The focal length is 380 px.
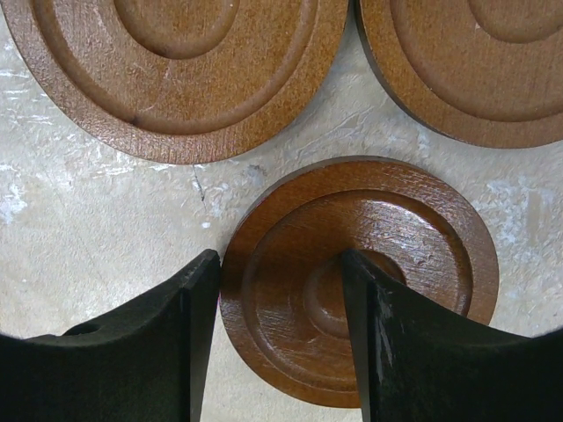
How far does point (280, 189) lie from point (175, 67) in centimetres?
5.4

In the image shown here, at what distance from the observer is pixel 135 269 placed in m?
0.159

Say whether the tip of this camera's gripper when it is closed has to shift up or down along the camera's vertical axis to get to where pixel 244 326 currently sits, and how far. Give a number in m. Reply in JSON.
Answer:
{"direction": "down", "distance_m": 0.029}

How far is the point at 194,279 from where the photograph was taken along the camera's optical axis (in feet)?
0.359

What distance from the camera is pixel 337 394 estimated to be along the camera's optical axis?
163mm

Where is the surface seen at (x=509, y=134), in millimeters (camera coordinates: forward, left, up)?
(130, -79, 27)

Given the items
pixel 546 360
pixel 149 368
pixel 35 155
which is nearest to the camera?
pixel 546 360

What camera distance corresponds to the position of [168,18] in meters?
0.125

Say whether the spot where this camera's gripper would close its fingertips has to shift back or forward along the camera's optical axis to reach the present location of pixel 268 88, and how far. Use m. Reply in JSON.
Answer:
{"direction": "back", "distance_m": 0.021}

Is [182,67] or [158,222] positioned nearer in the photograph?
[182,67]

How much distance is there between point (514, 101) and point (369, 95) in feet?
0.158

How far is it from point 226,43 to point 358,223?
0.078m

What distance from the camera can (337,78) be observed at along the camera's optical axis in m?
0.135

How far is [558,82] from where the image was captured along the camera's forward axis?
0.126m

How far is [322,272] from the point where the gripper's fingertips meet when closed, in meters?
0.018

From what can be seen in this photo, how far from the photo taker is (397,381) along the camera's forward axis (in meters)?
0.076

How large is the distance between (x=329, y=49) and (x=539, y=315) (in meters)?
0.143

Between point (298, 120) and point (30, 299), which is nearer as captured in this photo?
point (298, 120)

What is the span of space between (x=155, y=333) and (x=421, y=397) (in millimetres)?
50

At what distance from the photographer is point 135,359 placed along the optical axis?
0.212 feet

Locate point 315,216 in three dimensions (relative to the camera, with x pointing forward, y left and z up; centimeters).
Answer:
(14.3, -1.3, -0.2)

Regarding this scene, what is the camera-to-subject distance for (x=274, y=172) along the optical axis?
5.75 inches

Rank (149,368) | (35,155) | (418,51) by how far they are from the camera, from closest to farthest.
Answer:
(149,368)
(418,51)
(35,155)

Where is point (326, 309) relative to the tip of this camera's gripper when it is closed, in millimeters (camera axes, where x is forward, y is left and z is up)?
(5, -19, -22)

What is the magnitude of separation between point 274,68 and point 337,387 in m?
0.131

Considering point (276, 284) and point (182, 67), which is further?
point (276, 284)

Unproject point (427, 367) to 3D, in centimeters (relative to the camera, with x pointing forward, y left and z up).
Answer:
(6.0, -2.3, -2.5)
